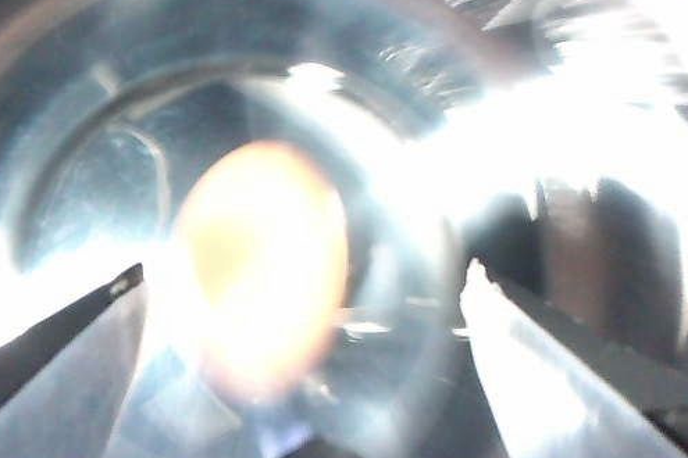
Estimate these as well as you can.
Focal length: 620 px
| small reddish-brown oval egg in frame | Y |
